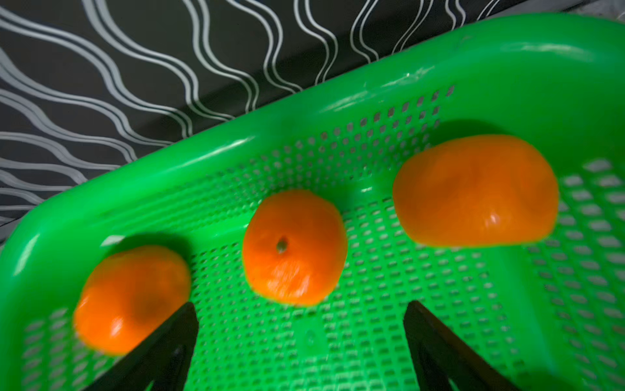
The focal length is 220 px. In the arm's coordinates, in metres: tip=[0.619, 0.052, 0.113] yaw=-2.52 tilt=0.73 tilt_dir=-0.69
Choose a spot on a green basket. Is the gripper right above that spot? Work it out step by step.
Green basket: pixel (236, 148)
Where the gripper would land: (320, 295)
Gap right in the picture ≈ -0.035 m
Gap up in the picture ≈ 0.073 m
Picture right, in the arm's axes = (cos(yaw), sin(yaw)) = (cos(-2.52), sin(-2.52)) = (-0.813, -0.582)
Picture up, in the arm's axes = (-sin(yaw), cos(yaw)) = (0.582, -0.813)
Move = gap right · picture right + gap up · picture up = -0.035 · (-0.813, -0.582) + 0.073 · (0.582, -0.813) = (0.071, -0.039) m
Target = tip + move = (0.619, 0.052) + (0.071, -0.039) = (0.690, 0.013) m
Distance to move = √(0.071² + (-0.039)²) = 0.081 m
Lined up (within 0.02 m)? 0.081 ≥ 0.02, so no
